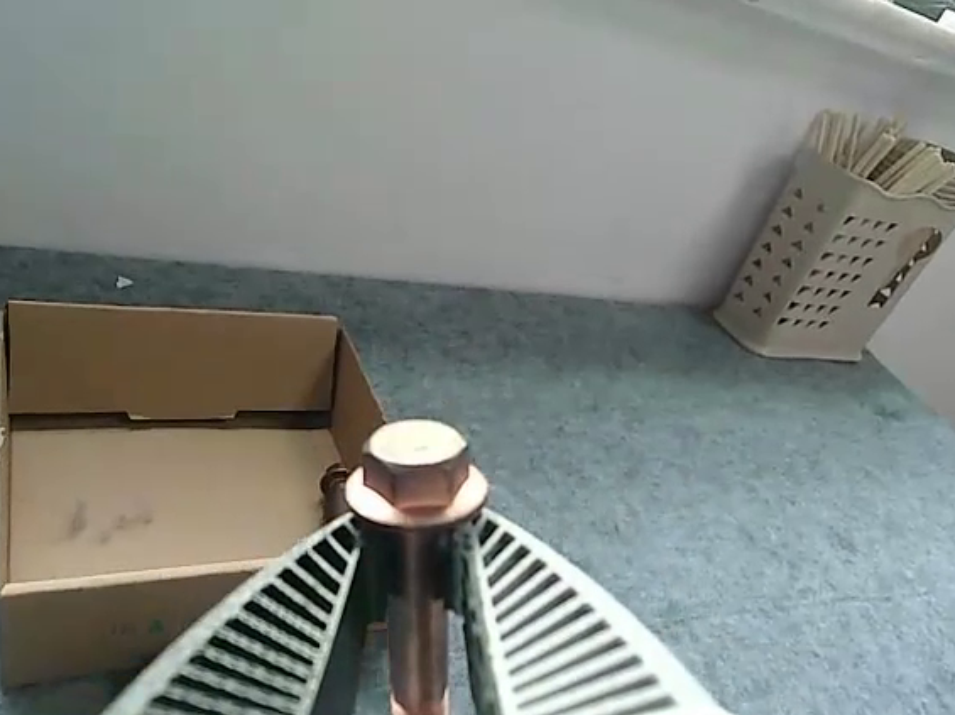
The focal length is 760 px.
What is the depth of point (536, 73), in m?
0.49
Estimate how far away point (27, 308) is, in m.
0.32
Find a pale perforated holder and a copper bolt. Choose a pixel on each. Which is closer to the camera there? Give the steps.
Pale perforated holder: pixel (839, 237), depth ~ 58.4 cm
Copper bolt: pixel (420, 649), depth ~ 11.9 cm
Comparison: 11.9 < 58.4
Closer: copper bolt
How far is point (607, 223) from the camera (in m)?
0.59
